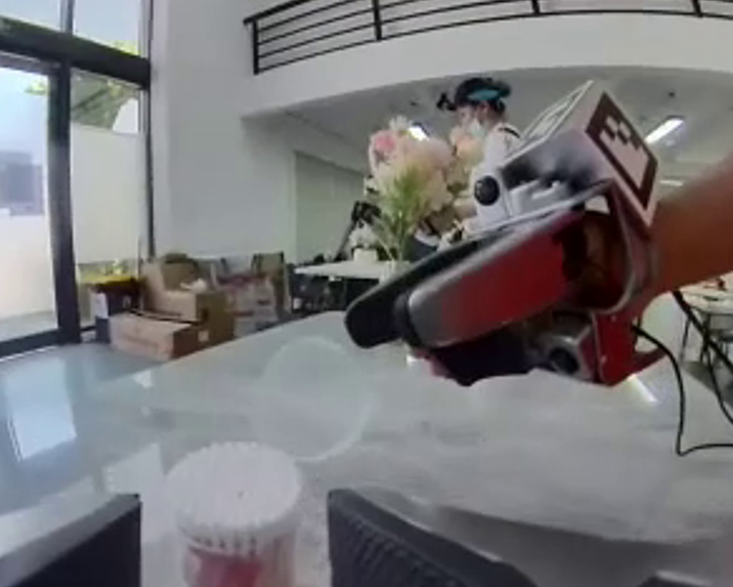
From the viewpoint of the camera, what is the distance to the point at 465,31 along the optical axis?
325.6cm

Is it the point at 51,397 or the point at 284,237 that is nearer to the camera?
the point at 51,397

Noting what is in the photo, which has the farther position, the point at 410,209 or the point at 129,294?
the point at 129,294

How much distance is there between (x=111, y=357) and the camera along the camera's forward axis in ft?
7.594

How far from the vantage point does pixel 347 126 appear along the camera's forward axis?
538.5cm

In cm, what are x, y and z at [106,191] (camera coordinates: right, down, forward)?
(-217.8, -95.0, 272.1)

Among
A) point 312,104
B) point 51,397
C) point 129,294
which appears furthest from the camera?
point 312,104

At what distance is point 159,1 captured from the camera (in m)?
2.839

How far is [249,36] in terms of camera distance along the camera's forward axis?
155.35 inches

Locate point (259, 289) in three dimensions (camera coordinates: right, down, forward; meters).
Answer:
(-1.071, -0.045, 3.810)

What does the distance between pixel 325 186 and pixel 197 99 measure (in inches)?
111.15

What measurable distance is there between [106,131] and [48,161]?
669 millimetres

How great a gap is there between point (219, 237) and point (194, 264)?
0.837 metres

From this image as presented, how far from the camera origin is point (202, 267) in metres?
3.141

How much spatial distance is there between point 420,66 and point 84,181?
3.202 metres

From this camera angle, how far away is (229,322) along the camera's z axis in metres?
3.058

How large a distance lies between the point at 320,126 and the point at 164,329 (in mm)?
4129

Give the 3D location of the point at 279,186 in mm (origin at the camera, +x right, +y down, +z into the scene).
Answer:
(-1069, -1412, 4843)

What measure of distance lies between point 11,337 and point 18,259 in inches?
24.51

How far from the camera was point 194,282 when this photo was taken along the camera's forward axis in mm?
3031

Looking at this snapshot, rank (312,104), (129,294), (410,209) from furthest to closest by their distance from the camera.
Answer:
(312,104), (129,294), (410,209)

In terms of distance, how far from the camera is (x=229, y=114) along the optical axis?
382.7 cm

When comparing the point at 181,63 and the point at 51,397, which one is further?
the point at 181,63
